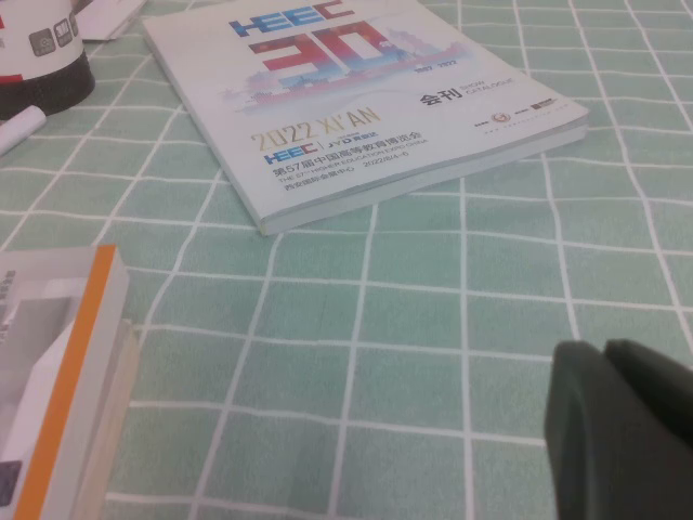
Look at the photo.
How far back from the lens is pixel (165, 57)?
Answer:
50.3 cm
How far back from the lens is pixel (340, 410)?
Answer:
26.8 cm
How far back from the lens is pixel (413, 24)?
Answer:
53.4 cm
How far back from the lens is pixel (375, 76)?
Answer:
47.0 cm
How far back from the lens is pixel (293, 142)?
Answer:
40.3 cm
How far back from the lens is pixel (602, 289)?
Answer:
31.6 cm
